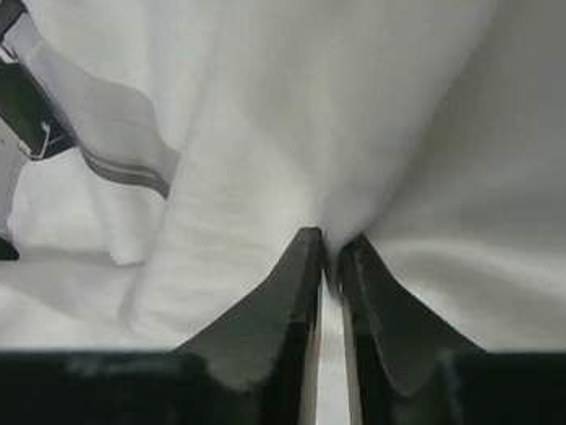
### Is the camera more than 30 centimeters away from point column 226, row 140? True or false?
False

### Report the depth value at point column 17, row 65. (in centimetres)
18.2 centimeters

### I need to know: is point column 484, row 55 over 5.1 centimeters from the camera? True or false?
True

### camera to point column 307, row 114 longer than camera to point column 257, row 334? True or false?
True

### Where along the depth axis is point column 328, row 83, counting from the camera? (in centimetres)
12.8 centimeters

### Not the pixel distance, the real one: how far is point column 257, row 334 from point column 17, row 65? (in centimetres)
13.2 centimeters

